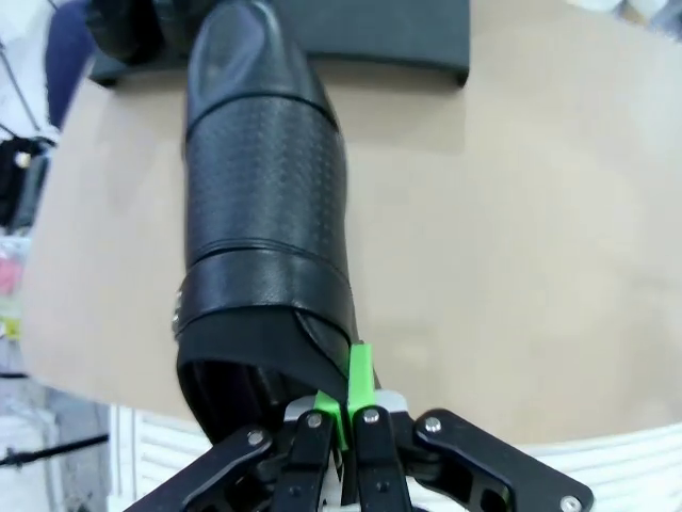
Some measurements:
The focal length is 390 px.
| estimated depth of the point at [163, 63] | 35.6 centimetres |
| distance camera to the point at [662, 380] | 32.3 centimetres |
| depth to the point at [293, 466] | 8.9 centimetres |
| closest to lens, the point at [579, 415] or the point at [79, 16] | the point at [579, 415] |
